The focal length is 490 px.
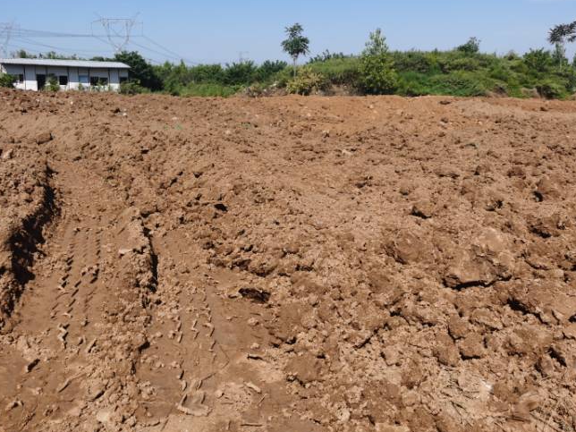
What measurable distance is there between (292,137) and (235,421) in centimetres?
827

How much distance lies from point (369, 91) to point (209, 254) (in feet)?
59.8

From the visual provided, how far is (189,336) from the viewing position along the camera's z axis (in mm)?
5164

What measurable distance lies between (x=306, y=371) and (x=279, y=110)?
35.7 feet

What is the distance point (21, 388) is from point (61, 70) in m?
37.0

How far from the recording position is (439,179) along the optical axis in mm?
7544

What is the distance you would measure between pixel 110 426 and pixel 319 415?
1.69 m

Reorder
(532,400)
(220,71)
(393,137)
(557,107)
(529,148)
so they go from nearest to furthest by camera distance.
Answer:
1. (532,400)
2. (529,148)
3. (393,137)
4. (557,107)
5. (220,71)

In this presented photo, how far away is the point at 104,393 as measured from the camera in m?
4.22

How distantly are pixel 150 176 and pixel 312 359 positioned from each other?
5.35 meters

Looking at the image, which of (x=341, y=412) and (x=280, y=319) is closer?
(x=341, y=412)

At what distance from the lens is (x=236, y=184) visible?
758 cm

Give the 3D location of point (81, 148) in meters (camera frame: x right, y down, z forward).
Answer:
(-4.28, -1.40, 10.13)

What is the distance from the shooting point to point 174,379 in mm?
4550

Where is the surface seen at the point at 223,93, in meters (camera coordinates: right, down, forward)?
(-3.52, -6.67, 26.39)

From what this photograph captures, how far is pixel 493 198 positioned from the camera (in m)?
6.47

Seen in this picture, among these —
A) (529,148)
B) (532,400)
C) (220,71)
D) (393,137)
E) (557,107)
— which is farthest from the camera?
(220,71)

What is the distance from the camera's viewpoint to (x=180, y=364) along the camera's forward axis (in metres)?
4.76

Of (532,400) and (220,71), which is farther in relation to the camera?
(220,71)

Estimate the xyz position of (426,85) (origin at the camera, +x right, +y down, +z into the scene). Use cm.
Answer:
(691, -654, 2425)

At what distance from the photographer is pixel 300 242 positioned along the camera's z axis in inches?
237

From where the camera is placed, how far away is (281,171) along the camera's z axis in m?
8.58

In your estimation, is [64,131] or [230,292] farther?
[64,131]
